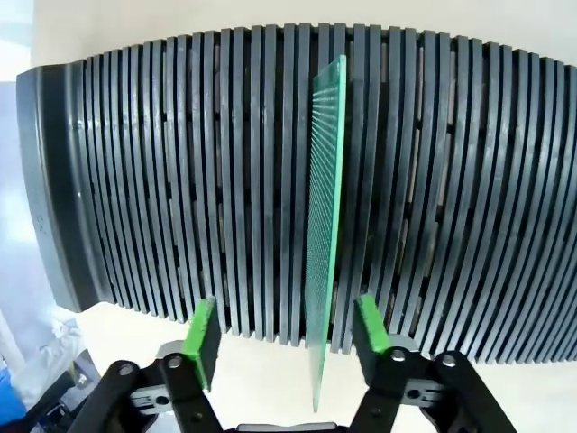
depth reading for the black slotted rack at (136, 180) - 177mm
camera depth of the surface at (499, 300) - 155mm
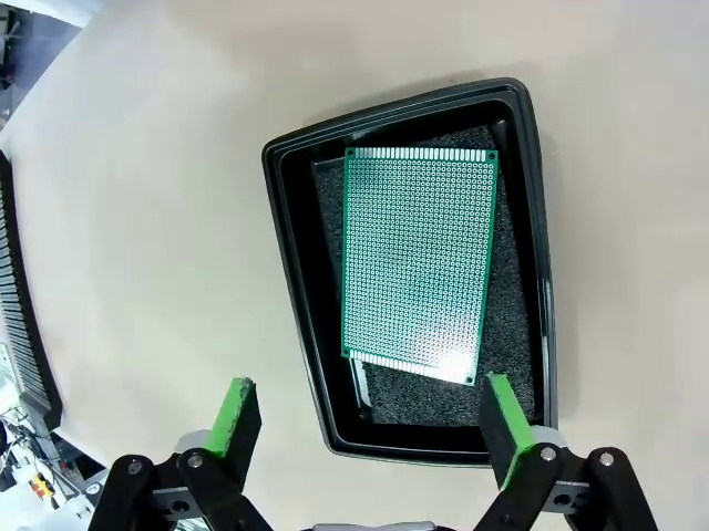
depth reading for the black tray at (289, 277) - 217mm
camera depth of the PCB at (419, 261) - 199mm
